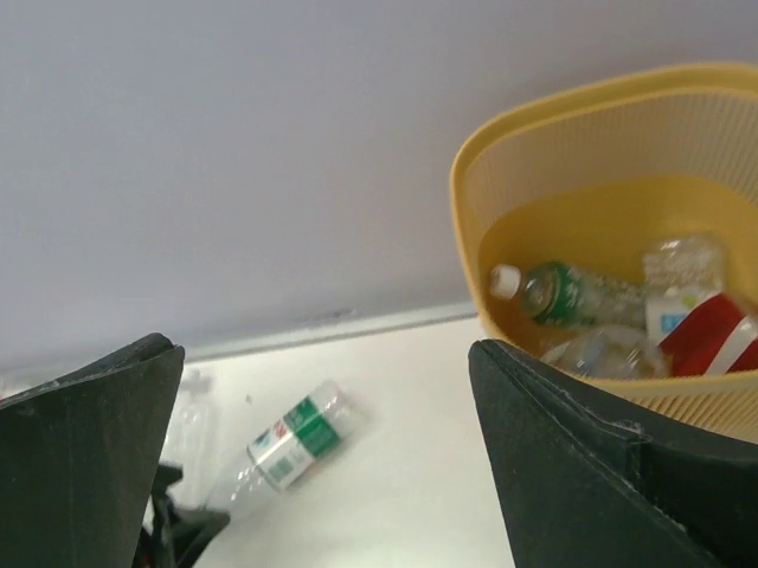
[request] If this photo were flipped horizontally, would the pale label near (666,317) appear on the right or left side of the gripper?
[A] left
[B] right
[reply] A
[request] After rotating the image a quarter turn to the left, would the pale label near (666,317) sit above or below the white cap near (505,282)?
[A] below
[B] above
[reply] B
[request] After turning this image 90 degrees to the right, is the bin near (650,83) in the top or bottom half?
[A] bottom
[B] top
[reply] A
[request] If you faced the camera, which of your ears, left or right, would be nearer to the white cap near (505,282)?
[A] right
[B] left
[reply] B
